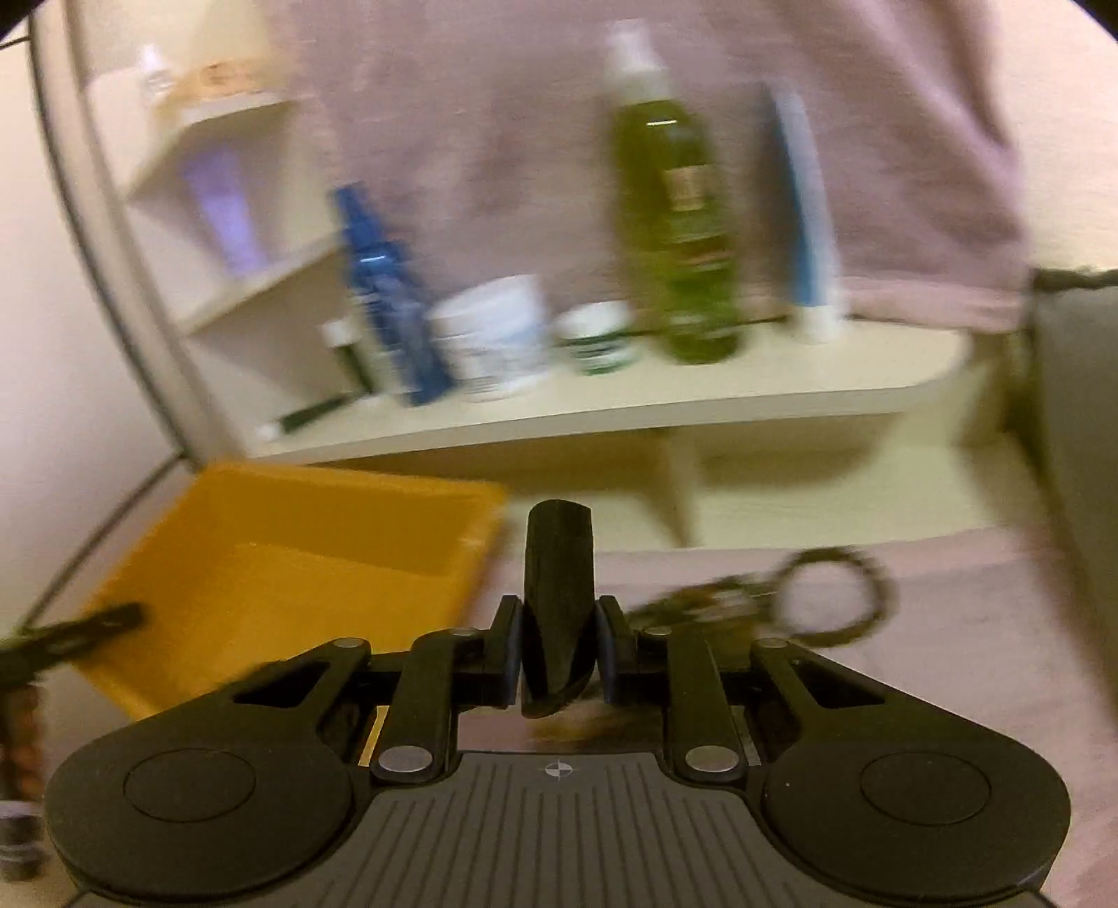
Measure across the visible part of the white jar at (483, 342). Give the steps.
Real span ≈ 6.1 cm
Edge pixels: (443, 354), (545, 325)
Span in the image = sqrt((545 - 443)^2 + (354 - 325)^2) = 106 px
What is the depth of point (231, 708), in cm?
6.0
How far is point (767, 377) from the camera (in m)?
0.23
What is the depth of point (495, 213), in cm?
28.0
